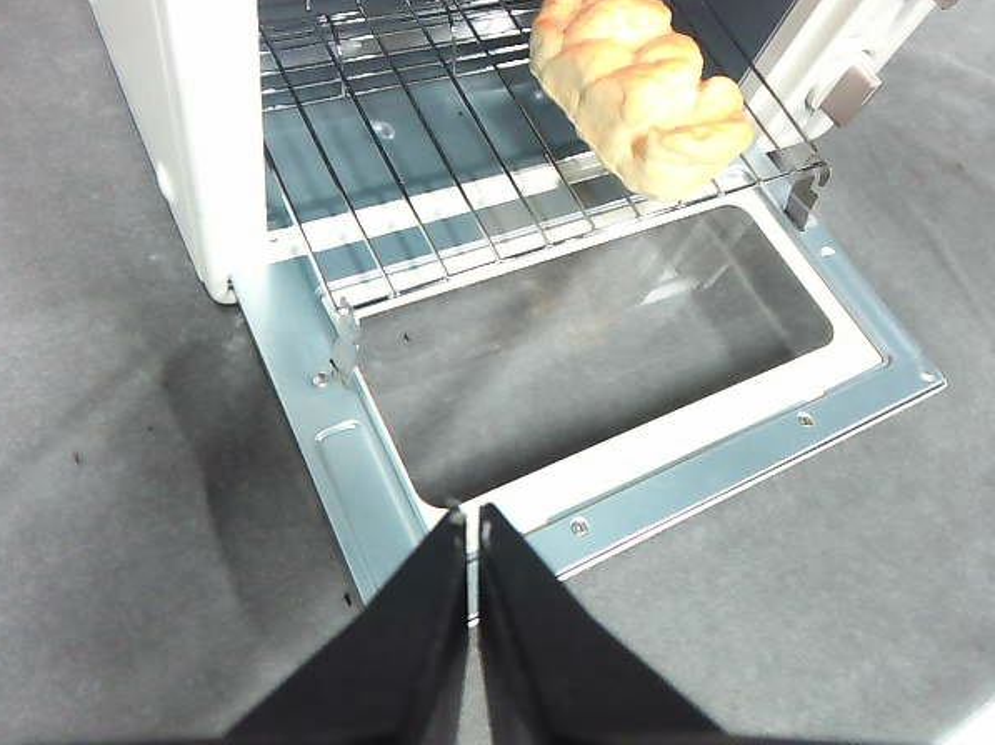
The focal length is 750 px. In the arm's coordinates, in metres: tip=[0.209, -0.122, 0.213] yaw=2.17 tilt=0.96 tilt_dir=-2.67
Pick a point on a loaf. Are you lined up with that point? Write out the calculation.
Loaf: pixel (640, 80)
Where the gripper would land if lowered straight down: (384, 711)
Error right in the picture ≈ 0.078 m
Error up in the picture ≈ 0.214 m
Picture right, in the arm's axes = (cos(yaw), sin(yaw)) = (cos(2.17), sin(2.17)) = (-0.564, 0.826)
Picture up, in the arm's axes = (-sin(yaw), cos(yaw)) = (-0.826, -0.564)
Move = error right × picture right + error up × picture up = 0.078 × (-0.564, 0.826) + 0.214 × (-0.826, -0.564) = (-0.221, -0.056) m
New position = tip + move = (0.209, -0.122) + (-0.221, -0.056) = (-0.012, -0.178) m
Distance to move = √((-0.221)² + (-0.056)²) = 0.228 m
Lined up (within 0.02 m)? 0.228 ≥ 0.02, so no
